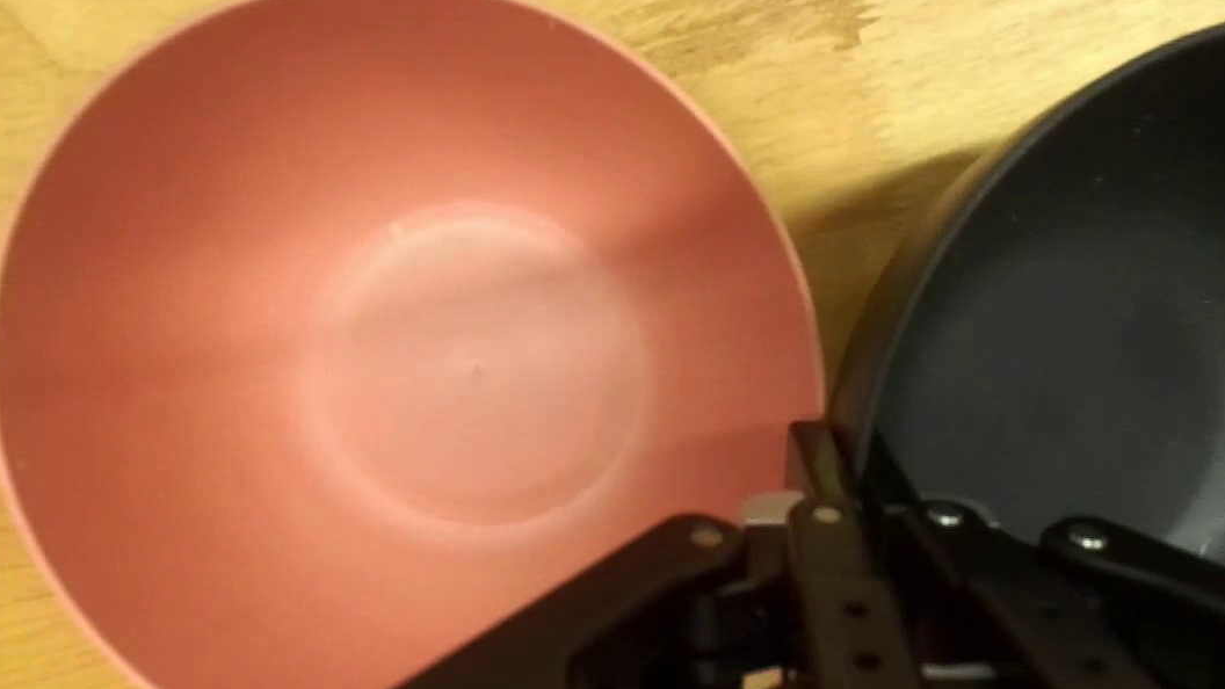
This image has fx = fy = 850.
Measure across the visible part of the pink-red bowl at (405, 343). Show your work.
Physical size ≈ 17.8 cm
Opposite edges: (33, 553), (698, 112)
Size in the image = sqrt((698 - 33)^2 + (553 - 112)^2) = 798 px
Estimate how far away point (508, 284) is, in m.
0.23
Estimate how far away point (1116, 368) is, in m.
0.22
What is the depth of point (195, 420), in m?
0.22
